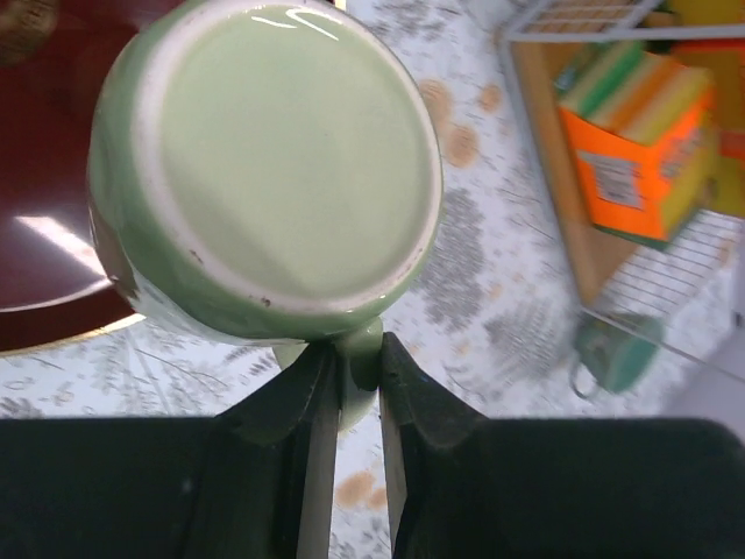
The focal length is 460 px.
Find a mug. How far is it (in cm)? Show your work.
Pixel: (264, 169)
Edges: (103, 84), (421, 264)
Apparent size = √((421 - 103)² + (264 - 84)²) = 365 px
Physical size ≈ 7.6 cm
Depth = focal length × physical size / apparent size = 460 × 7.6 / 365 = 9.6 cm
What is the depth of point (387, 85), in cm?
10.6
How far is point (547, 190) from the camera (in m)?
0.377
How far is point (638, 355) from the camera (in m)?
0.507
